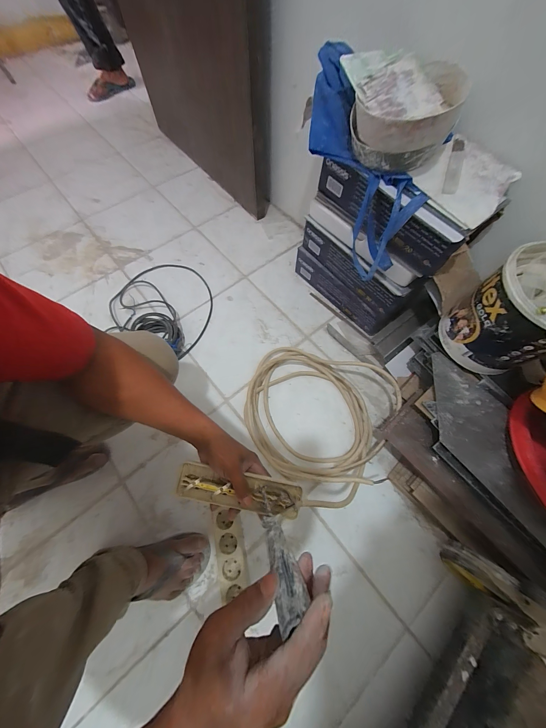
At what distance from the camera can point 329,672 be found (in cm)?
46.5

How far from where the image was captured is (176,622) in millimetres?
503

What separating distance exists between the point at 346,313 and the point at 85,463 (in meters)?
0.79

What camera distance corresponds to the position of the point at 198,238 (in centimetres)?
93.3

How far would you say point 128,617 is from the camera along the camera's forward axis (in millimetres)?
509

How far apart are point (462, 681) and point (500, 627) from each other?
0.10 meters

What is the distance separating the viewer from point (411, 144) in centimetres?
40.1

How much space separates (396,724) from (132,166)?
182.6cm

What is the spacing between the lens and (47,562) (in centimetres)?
53.8

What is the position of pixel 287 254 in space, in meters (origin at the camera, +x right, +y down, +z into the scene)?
(0.050, -0.390, 0.896)

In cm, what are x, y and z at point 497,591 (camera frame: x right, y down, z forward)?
(36.4, 36.8, 40.9)

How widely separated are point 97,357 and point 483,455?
2.258 ft

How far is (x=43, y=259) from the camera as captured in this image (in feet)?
2.88

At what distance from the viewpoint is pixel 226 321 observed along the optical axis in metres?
0.78

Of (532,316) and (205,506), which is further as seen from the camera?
(205,506)

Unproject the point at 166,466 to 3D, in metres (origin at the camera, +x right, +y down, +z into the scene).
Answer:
(-0.257, 0.247, 0.610)

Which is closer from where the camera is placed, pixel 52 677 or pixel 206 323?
pixel 52 677

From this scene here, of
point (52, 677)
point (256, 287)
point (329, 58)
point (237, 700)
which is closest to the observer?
point (237, 700)

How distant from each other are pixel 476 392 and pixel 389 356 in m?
0.20

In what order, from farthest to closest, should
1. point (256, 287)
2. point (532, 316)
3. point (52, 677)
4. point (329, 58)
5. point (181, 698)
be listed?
1. point (256, 287)
2. point (329, 58)
3. point (532, 316)
4. point (52, 677)
5. point (181, 698)

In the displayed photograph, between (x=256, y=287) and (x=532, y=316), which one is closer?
(x=532, y=316)

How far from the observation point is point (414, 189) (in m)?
0.46

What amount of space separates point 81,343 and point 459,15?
110.1cm
